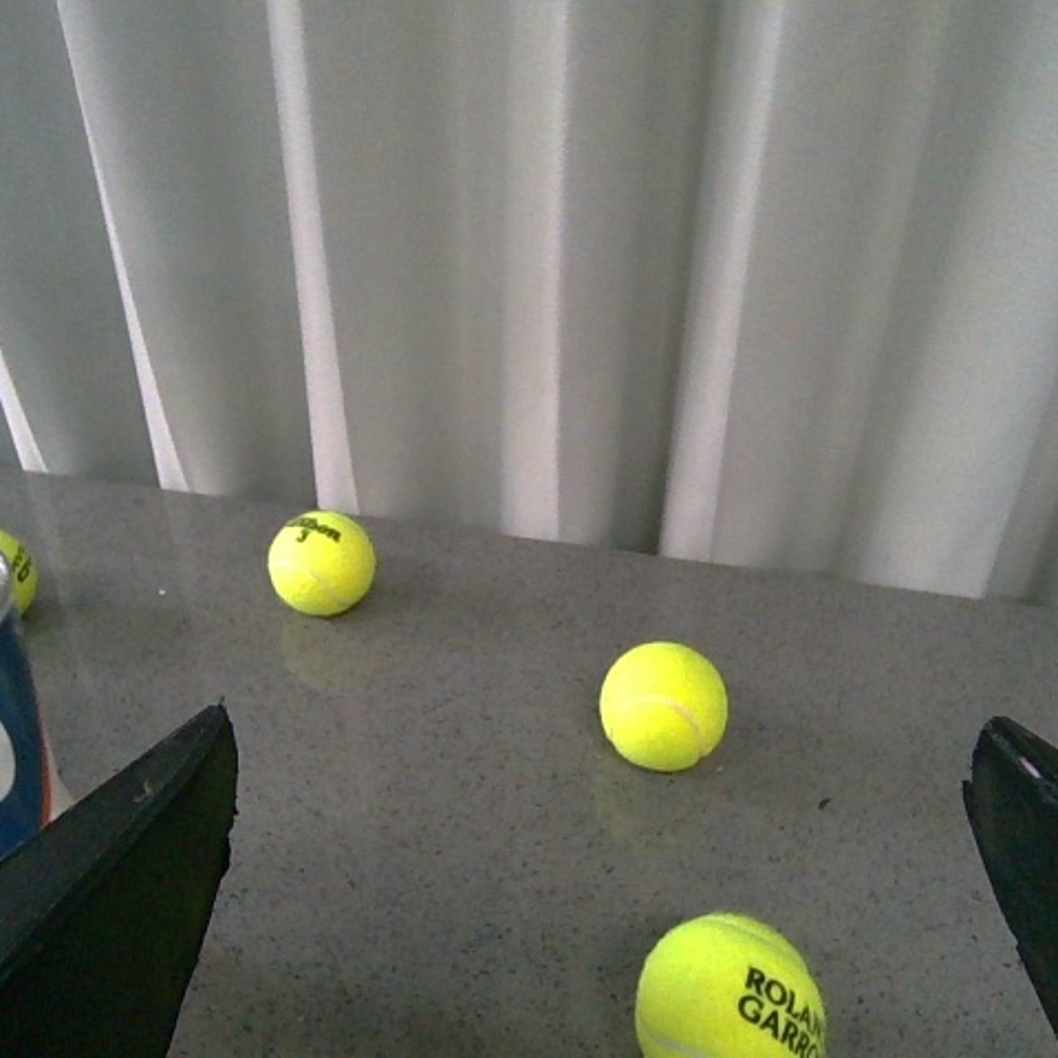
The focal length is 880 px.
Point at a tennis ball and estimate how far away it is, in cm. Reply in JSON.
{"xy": [728, 990], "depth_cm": 29.8}
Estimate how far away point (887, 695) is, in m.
0.538
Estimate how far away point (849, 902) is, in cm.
40.7
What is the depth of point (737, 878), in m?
0.417
